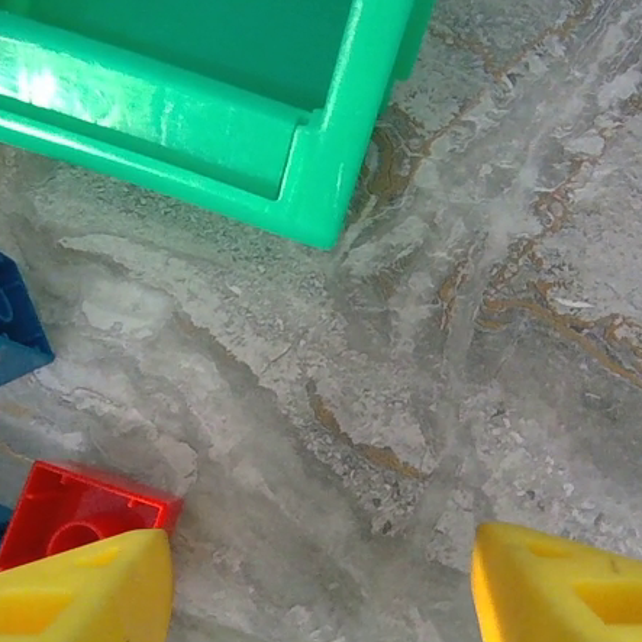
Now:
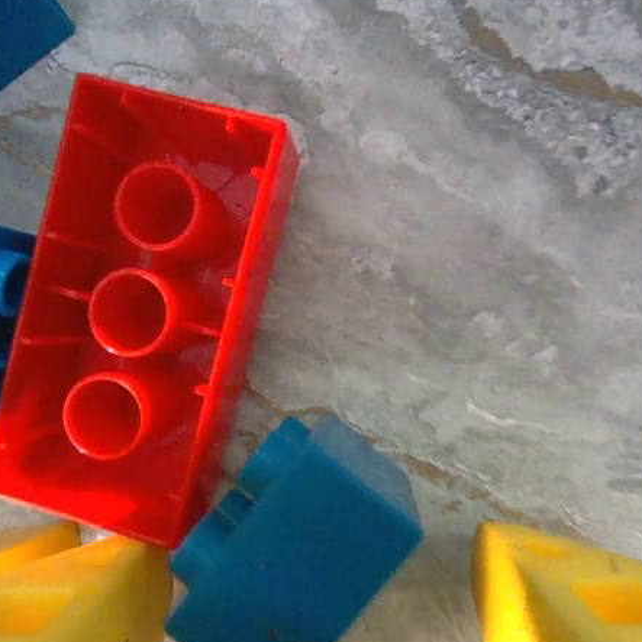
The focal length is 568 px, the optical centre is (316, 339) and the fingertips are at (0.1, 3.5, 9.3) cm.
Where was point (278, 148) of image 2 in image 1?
[163, 516]
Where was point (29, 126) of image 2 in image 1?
[5, 419]
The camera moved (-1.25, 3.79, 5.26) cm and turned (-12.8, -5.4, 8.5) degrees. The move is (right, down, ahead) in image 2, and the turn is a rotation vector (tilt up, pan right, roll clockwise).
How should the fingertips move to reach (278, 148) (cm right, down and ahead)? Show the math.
In image 1: (163, 516)
Lens distortion: small
Without the rotation = (163, 516) rotated by (12.8, 5.4, -8.5) degrees = (242, 397)
Shift in y = 397 − 148 = 249 px
Pixels from centre = 397 − 339 = 58 px
Depth = (focal length × move down − pixels from centre × move ahead) ÷ shift = (568 × 3.79 − 58 × 5.26) ÷ 249 = (2152.72 − 305.08) ÷ 249 = 1847.64 ÷ 249 = 7.4 cm
Right of the camera = (x − centre x) × depth ÷ focal length = (278 − 316) × 7.4 ÷ 568 = -0.5 cm
Down from the camera = (y − centre y) × depth ÷ focal length = (148 − 339) × 7.4 ÷ 568 = -2.5 cm
From the fingertips = (right, down, depth) − fingertips = (-0.5, -2.5, 7.4) − (0.1, 3.5, 9.3) = (-0.6, -6.0, -1.9) cm
Is that point where the fingertips would close? no
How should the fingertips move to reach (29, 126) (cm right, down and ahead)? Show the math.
In image 1: (5, 419)
Lens distortion: small
Without the rotation = (5, 419) rotated by (12.8, 5.4, -8.5) degrees = (80, 330)
Shift in y = 330 − 126 = 204 px
Pixels from centre = 330 − 339 = -9 px
Depth = (focal length × move down − pixels from centre × move ahead) ÷ shift = (568 × 3.79 − (-9) × 5.26) ÷ 204 = (2152.72 − (-47.34)) ÷ 204 = 2200.06 ÷ 204 = 10.8 cm
Right of the camera = (x − centre x) × depth ÷ focal length = (29 − 316) × 10.8 ÷ 568 = -5.5 cm
Down from the camera = (y − centre y) × depth ÷ focal length = (126 − 339) × 10.8 ÷ 568 = -4.0 cm
From the fingertips = (right, down, depth) − fingertips = (-5.5, -4.0, 10.8) − (0.1, 3.5, 9.3) = (-5.6, -7.5, 1.5) cm
Is that point where the fingertips would close? no
